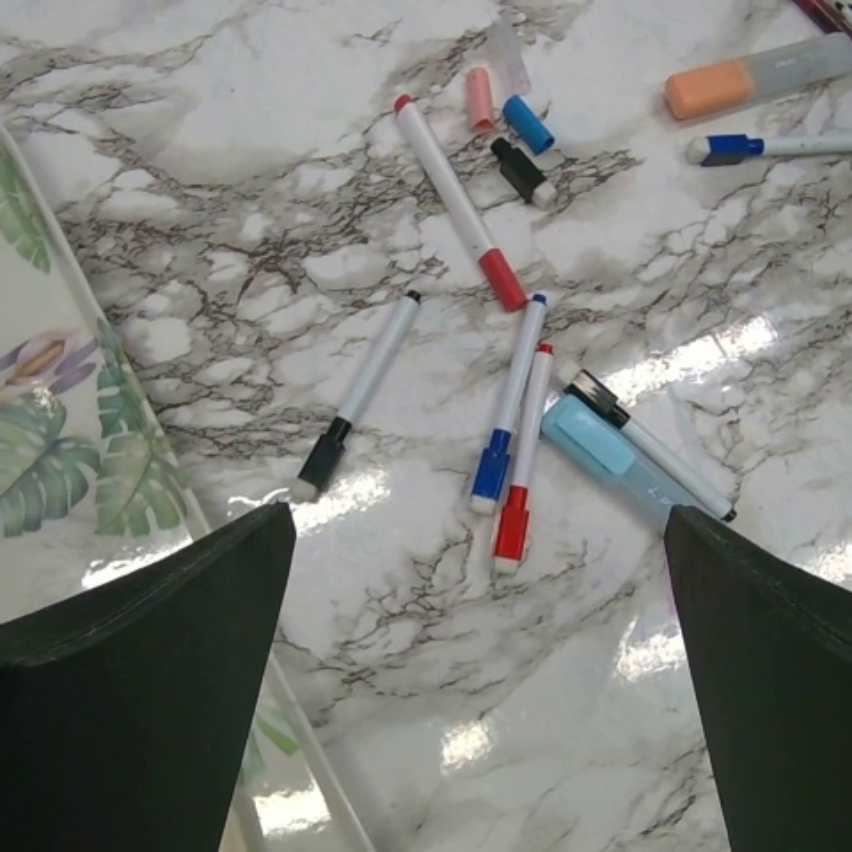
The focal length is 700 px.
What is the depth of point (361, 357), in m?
0.334
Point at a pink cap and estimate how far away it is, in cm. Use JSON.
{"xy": [478, 87], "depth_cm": 35.5}
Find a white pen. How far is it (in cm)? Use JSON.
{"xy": [735, 149], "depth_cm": 36.7}
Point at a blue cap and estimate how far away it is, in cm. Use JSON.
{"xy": [536, 137], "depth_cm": 35.5}
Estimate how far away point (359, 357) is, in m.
0.333
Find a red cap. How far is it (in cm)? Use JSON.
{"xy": [494, 265], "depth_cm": 34.1}
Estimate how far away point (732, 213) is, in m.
0.374
